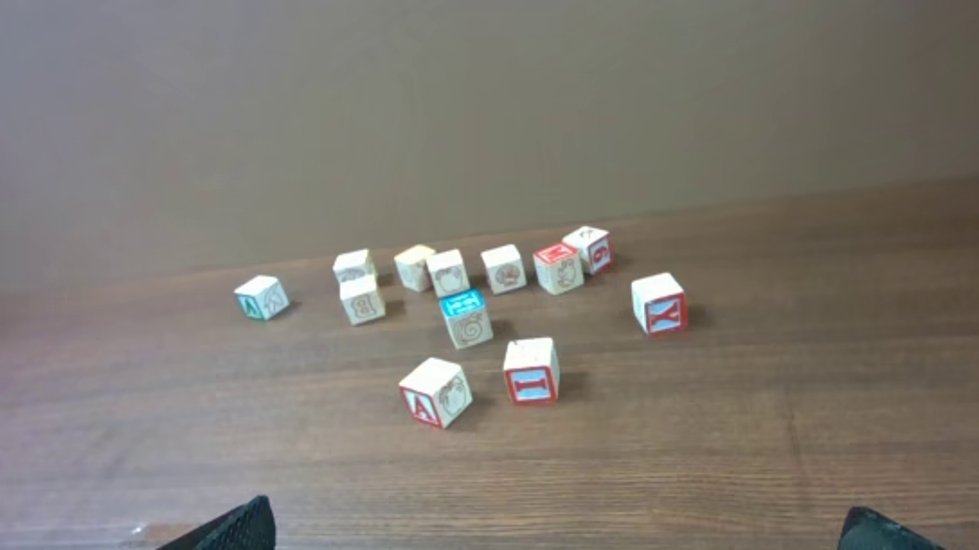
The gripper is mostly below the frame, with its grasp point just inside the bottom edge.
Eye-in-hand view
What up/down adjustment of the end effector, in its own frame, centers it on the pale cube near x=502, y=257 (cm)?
down 8.6 cm
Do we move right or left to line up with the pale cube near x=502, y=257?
left
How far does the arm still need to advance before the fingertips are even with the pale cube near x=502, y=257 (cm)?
40.4 cm
